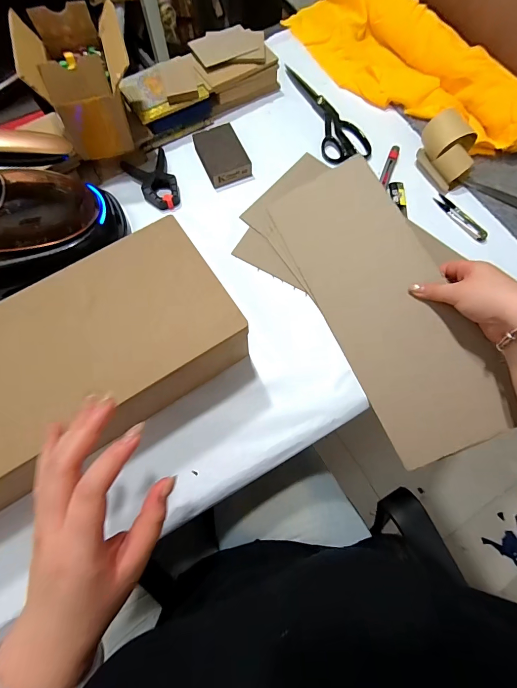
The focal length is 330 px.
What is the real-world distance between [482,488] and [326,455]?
0.501 metres

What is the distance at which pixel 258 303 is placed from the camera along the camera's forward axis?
0.482m

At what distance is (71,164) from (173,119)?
0.185 metres

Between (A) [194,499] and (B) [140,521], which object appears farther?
(A) [194,499]

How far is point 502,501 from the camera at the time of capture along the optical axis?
3.420 feet

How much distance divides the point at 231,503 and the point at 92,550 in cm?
43.4

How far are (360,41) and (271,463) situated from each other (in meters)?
0.781

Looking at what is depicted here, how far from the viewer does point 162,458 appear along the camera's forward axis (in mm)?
415

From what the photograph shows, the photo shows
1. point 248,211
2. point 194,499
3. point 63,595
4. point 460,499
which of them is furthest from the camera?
point 460,499

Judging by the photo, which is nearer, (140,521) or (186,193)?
(140,521)

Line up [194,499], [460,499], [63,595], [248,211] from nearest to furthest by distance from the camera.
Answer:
[63,595]
[194,499]
[248,211]
[460,499]

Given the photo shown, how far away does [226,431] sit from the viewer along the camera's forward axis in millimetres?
426

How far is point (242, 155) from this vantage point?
53.3 centimetres

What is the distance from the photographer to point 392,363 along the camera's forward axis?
17.12 inches

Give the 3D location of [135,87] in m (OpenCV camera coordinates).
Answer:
(-0.202, -0.422, 0.541)

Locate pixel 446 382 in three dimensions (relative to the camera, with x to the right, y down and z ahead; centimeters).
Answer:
(23.6, 4.9, 41.6)

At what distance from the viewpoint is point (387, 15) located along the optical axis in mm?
615

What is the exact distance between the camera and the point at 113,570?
229 mm

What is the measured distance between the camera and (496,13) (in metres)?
0.567

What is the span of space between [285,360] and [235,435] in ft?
0.393

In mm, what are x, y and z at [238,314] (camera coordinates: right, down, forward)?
(-22, -32, 355)

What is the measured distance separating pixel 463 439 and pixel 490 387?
0.234 feet

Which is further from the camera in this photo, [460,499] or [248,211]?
[460,499]
